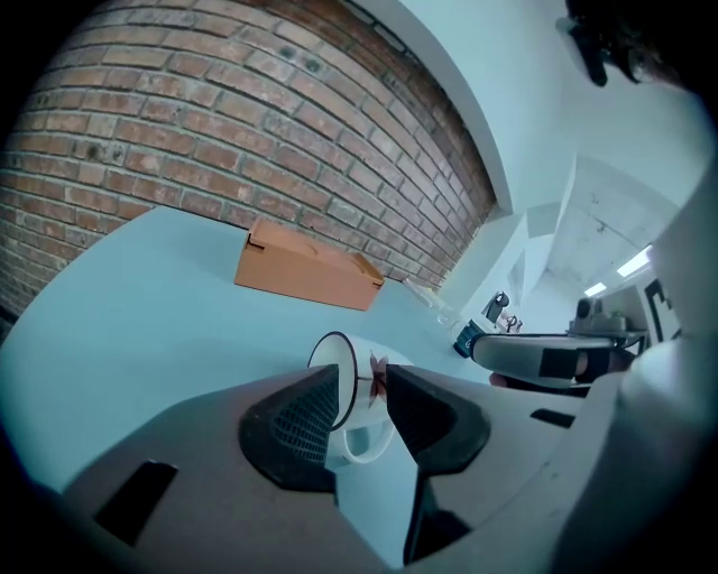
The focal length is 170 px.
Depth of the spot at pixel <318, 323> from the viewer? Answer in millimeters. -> 237 millimeters
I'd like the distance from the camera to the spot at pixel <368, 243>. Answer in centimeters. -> 56.6 centimeters
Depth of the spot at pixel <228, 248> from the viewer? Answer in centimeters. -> 26.2 centimeters
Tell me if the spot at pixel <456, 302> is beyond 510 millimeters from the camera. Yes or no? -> yes
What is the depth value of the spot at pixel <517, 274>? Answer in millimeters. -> 1626 millimeters
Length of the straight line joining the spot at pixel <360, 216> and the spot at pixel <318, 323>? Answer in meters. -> 0.375 meters
